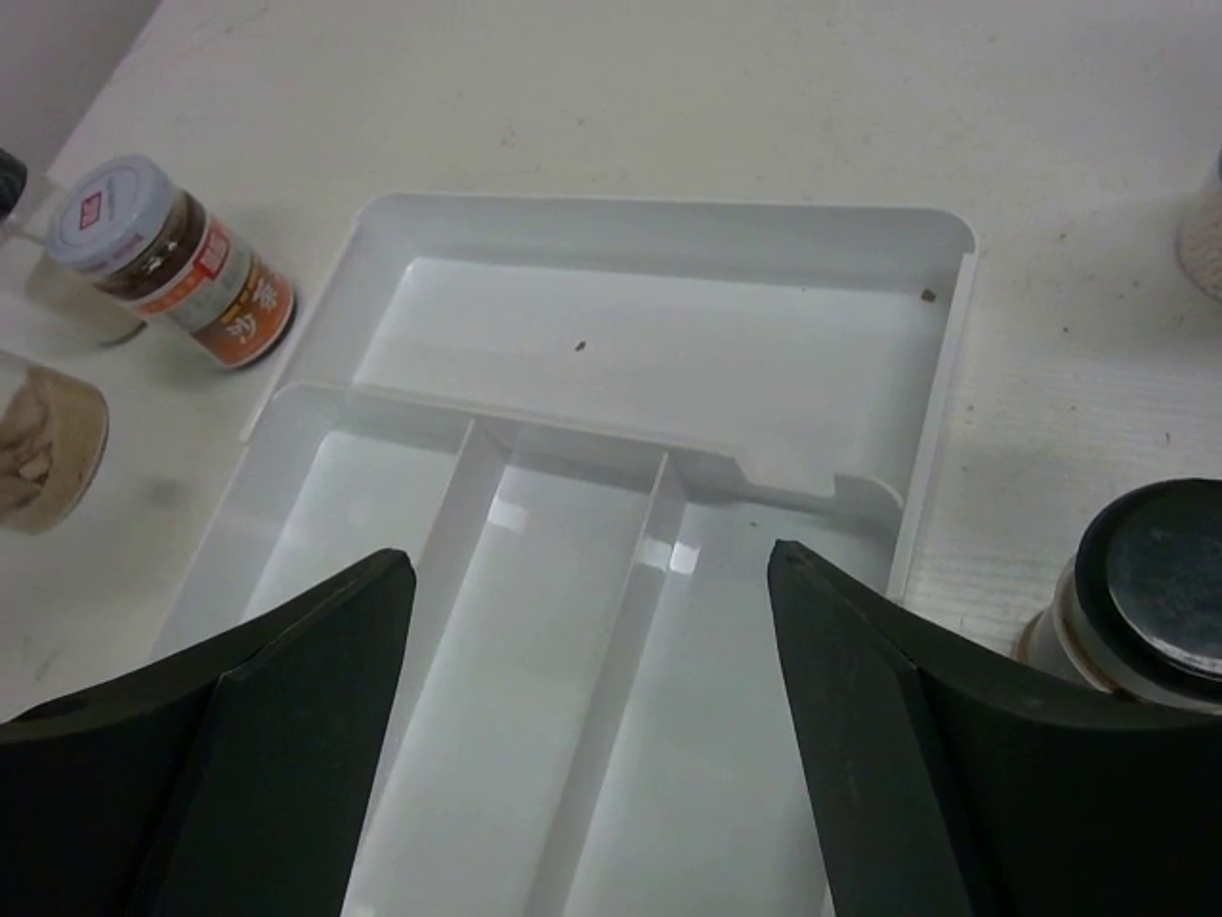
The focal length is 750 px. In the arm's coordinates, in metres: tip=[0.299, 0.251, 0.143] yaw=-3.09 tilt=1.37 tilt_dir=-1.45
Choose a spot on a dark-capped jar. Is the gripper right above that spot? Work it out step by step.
Dark-capped jar: at (1150, 595)
Spot straight below the gripper: (723, 682)
Error right in the picture: about 0.098 m
Error up in the picture: about -0.013 m, after correcting for the viewing angle (in raw pixels, the point is above the landing spot)
Picture right, in the arm's axes = (cos(yaw), sin(yaw)) = (cos(-3.09), sin(-3.09)) = (-0.999, -0.052)
Picture up, in the arm's axes = (-sin(yaw), cos(yaw)) = (0.052, -0.999)
Move = error right * picture right + error up * picture up = 0.098 * (-0.999, -0.052) + (-0.013) * (0.052, -0.999) = (-0.099, 0.008) m
Goal = tip + move = (0.299, 0.251) + (-0.099, 0.008) = (0.200, 0.259) m
Distance to move = sqrt((-0.099)^2 + 0.008^2) = 0.099 m
Lined up (within 0.02 m)? 0.099 >= 0.02, so no
